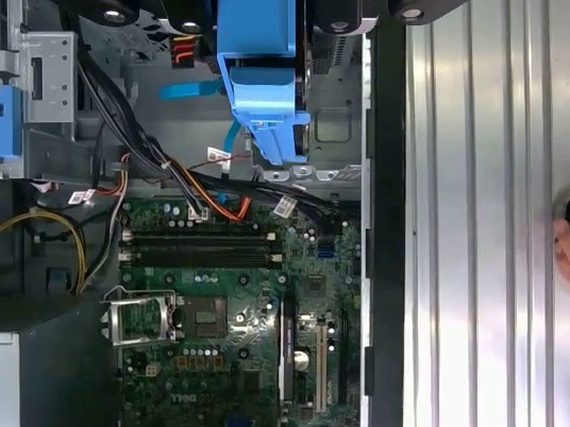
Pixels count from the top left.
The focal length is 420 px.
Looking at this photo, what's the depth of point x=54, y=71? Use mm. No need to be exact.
285 mm
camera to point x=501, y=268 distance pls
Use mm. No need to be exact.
428 mm
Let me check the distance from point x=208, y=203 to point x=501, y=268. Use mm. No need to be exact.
304 mm
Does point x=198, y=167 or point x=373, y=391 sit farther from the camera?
point x=198, y=167
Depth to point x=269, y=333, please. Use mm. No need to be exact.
425 mm
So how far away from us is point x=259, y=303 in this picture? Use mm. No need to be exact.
425 mm
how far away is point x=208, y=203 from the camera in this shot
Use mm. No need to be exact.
380 mm
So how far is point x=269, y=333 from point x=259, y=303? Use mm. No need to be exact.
33 mm
